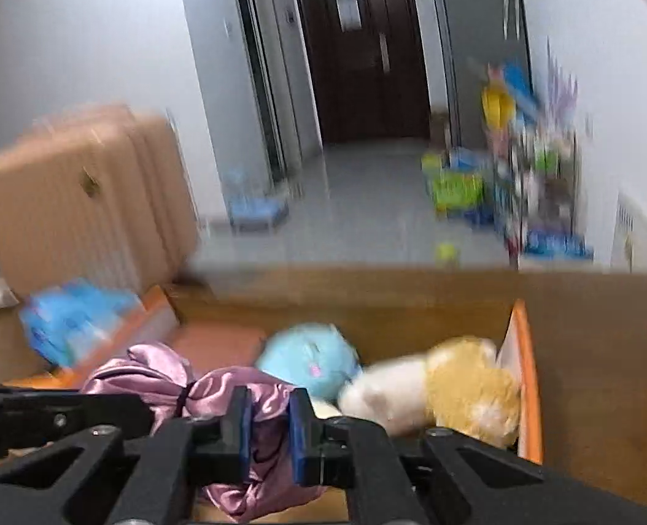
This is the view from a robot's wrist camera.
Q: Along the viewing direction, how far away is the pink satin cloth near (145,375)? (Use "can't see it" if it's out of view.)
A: The pink satin cloth near (145,375) sits about 15.0cm away.
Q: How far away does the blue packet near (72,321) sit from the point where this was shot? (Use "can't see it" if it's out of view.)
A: About 42.9cm.
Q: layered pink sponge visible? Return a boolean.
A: false
